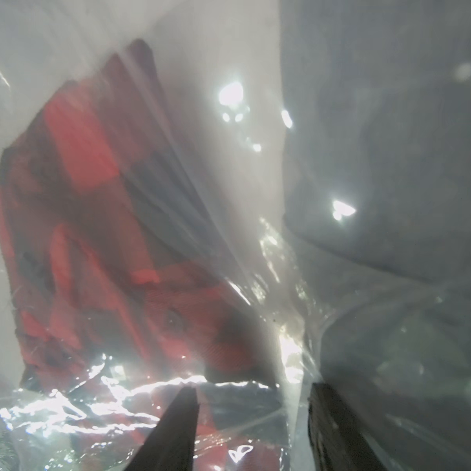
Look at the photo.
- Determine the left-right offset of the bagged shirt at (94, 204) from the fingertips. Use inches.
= 2.4 left
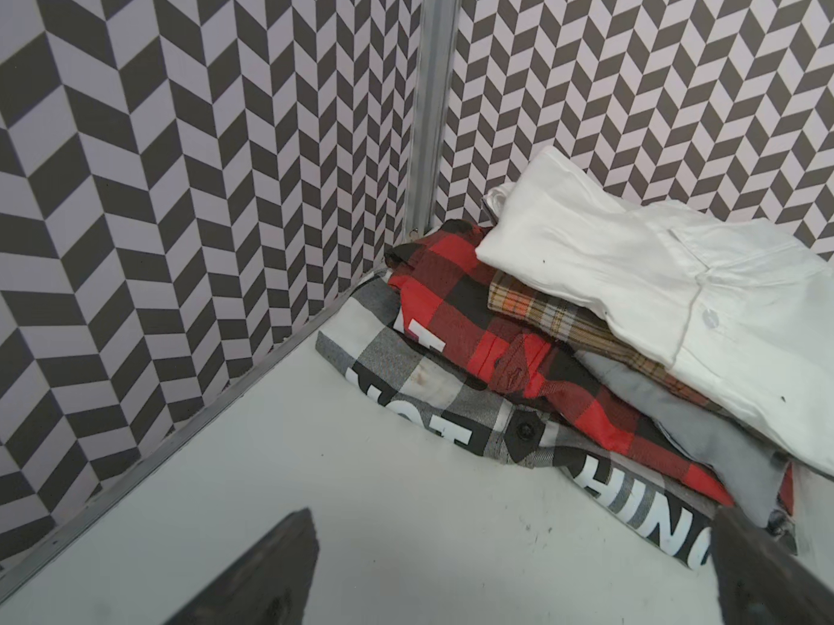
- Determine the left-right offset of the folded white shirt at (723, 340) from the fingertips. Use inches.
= 5.9 right
